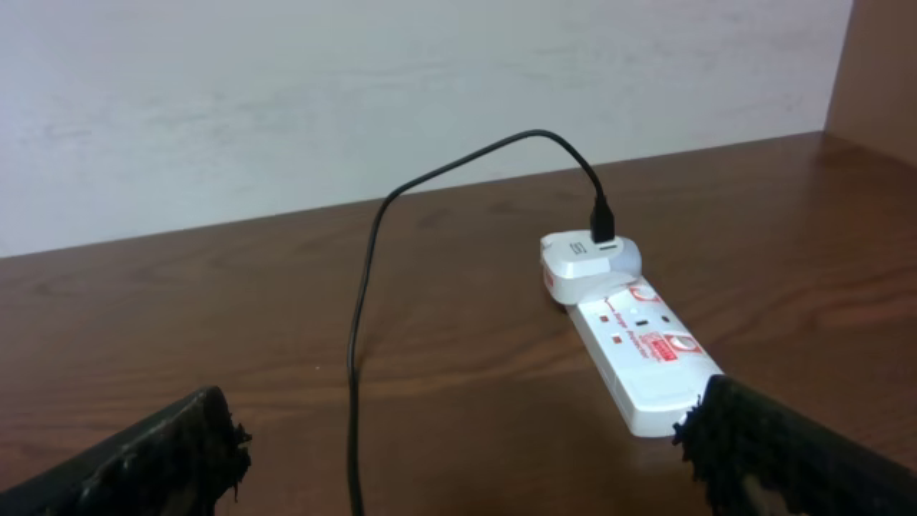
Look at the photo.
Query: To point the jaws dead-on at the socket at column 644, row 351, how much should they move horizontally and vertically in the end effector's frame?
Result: Go 118 mm right and 105 mm down.
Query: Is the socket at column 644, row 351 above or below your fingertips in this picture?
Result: The socket at column 644, row 351 appears above the fingertips in the picture.
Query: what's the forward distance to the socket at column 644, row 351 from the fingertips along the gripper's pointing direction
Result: 170 mm in the pointing direction.
